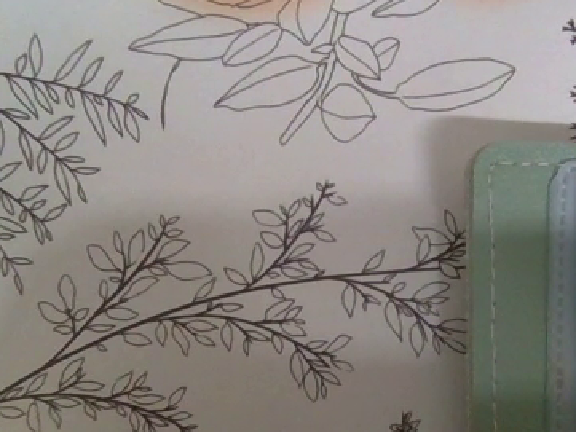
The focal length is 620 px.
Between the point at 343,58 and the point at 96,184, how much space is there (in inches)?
1.82

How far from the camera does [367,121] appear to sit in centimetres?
10.5

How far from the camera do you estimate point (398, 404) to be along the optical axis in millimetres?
98

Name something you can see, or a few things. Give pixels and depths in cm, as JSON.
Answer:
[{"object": "table cover", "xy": [177, 128], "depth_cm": 10.8}, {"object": "card holder", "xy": [509, 416], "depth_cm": 9.4}]

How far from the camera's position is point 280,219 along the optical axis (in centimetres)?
10.4

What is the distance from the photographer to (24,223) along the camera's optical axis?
0.11 metres

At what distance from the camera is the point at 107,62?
0.11 m

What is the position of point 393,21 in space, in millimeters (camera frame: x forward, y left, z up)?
(107, -18, 33)

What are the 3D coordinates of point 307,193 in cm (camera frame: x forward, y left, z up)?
(10.4, -0.3, 0.4)

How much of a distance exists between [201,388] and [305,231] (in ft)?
0.10

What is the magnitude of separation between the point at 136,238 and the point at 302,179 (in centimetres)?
2.9

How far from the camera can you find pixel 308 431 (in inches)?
3.89

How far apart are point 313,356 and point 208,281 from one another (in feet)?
0.07

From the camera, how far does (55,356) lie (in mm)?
105

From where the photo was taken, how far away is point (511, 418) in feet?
0.31
